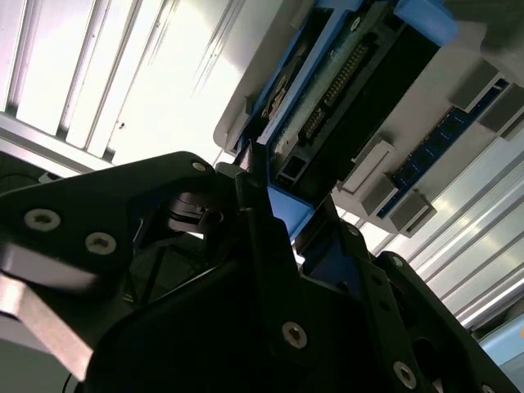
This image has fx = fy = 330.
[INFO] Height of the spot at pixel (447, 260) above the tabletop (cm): 0.0
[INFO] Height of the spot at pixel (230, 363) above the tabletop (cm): 22.4
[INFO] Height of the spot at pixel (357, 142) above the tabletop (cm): 15.7
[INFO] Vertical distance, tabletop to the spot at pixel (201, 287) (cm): 20.8
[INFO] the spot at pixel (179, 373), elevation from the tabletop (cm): 22.8
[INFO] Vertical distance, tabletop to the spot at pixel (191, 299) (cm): 21.2
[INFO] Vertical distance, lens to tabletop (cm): 26.0
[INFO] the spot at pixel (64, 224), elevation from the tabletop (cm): 20.6
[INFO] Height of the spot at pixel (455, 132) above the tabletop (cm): 3.1
